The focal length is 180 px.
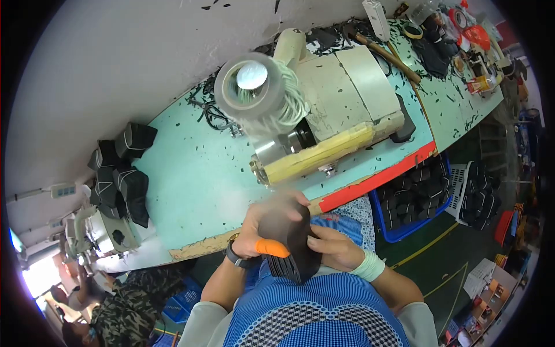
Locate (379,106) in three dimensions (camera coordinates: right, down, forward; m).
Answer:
(0.215, -0.140, 0.315)

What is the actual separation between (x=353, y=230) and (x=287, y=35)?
444mm

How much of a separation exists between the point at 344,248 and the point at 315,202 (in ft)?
0.860

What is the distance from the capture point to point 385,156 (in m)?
0.464

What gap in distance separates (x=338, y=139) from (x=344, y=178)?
184 millimetres

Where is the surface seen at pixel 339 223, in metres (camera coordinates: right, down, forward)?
(0.157, 0.129, 0.427)

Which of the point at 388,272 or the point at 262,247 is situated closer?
the point at 262,247

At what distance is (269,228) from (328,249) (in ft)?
0.311

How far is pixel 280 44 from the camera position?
0.223 m

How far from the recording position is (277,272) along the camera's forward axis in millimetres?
253

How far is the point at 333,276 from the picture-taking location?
26.0 cm

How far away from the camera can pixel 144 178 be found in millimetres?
534

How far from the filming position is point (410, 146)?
0.451 m

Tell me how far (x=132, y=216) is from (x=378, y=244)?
5.243 feet

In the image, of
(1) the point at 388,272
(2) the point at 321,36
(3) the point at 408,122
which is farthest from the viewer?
(2) the point at 321,36

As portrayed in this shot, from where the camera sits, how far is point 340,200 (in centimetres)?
48.8

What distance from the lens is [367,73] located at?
0.311m

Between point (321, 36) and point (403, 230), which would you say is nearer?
point (321, 36)

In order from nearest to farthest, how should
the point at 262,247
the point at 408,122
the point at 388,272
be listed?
the point at 262,247
the point at 388,272
the point at 408,122

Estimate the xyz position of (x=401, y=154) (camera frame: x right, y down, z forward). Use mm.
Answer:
(386, -59, 457)

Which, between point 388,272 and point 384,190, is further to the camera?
point 384,190

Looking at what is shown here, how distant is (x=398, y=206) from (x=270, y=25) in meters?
1.208

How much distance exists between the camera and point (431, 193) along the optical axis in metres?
0.815
